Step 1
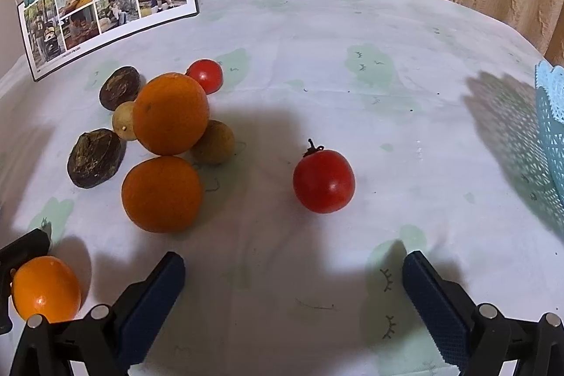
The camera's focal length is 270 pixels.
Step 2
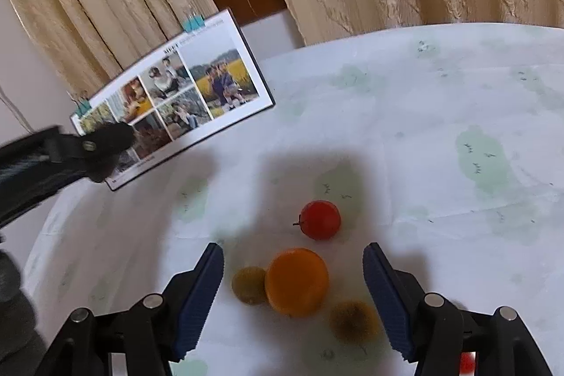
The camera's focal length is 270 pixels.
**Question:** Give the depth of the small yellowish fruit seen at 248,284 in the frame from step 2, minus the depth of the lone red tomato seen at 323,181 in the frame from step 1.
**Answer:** 41 mm

